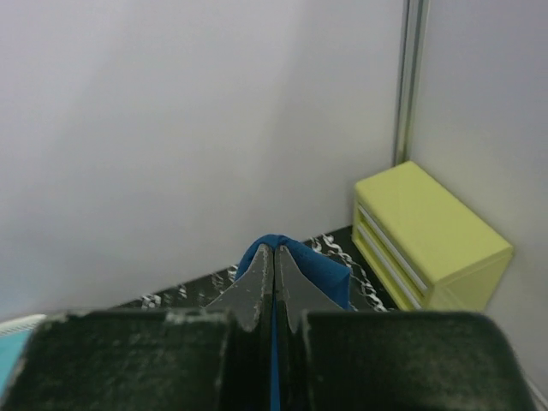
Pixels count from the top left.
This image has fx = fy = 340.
Comparing pixel <344, 227> and pixel <238, 300>, the smaller distance from the camera belongs to pixel <238, 300>.
Pixel <330, 86> appears at a camera distance of 0.627 metres.
Comparing pixel <312, 177> and pixel <408, 18>, the more distant object is pixel <312, 177>.
The distance from the camera to pixel <485, 245> comes out to 0.549 metres.
Relative to the camera, pixel <256, 231> sits at a depth of 0.809 metres.
The distance separating pixel <344, 227> and pixel <330, 86> is roughly 0.392 metres.
